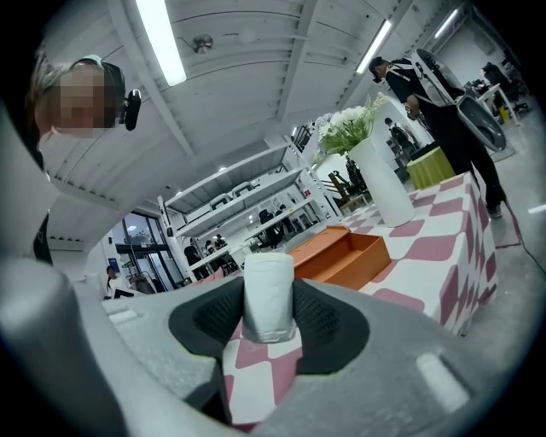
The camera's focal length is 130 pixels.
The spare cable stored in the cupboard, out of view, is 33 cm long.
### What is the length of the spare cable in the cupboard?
33 cm

### What depth would a depth sensor at the camera report for the point at (287, 111), in metres? Round it. Digits only.
2.1

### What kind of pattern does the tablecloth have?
The tablecloth has a checkered pattern of white and dusty pink squares.

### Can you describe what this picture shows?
A fisheye view from a gripper holding a white cylindrical object over a checkered table with an open orange box and a white vase of flowers, with people and shelves in a large indoor workspace behind.

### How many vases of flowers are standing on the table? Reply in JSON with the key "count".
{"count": 1}

